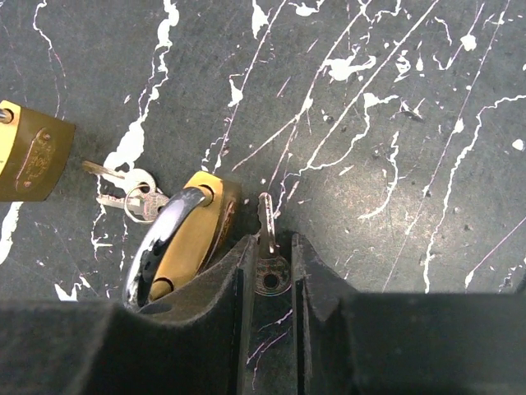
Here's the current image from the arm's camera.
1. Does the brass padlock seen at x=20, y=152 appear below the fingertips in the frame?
No.
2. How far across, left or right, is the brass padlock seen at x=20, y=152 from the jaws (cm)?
Left: 9.0 centimetres.
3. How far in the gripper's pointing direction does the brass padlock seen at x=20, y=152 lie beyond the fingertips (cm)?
1.4 centimetres.
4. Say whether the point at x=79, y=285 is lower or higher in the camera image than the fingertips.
Lower.
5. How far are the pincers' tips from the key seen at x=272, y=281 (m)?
0.017 metres.
